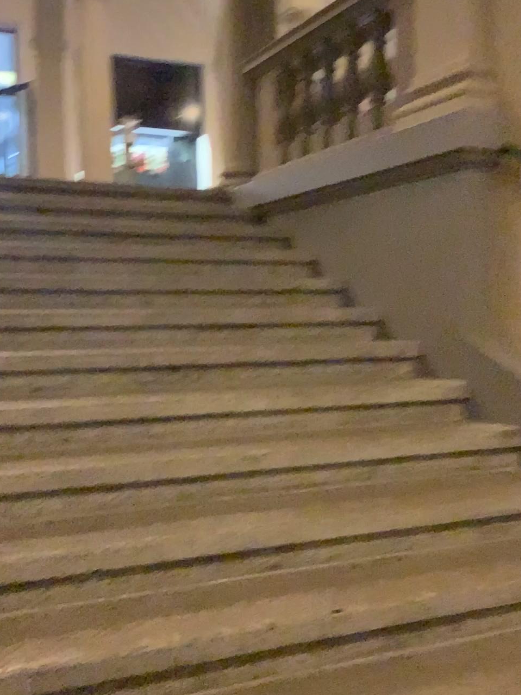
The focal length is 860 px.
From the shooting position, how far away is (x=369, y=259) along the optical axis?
4.11 meters

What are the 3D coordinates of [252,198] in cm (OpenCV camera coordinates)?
(-4, -86, 498)

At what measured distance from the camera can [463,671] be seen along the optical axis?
2.15m

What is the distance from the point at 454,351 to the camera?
3592 mm

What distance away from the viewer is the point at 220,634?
2.09 meters

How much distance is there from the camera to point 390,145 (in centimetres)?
378

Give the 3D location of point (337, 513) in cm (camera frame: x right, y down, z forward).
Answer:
(24, 52, 268)

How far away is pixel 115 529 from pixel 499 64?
7.90ft

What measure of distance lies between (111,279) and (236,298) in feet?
1.94

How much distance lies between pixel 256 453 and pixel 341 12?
296 centimetres

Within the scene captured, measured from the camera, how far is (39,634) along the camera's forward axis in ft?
6.63

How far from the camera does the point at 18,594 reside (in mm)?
2196

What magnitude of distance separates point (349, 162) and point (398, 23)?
725 millimetres

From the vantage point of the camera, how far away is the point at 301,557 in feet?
8.20

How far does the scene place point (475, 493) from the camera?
2.85m

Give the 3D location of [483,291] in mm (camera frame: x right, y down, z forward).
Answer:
(927, -234, 3590)

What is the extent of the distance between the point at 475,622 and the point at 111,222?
317 cm
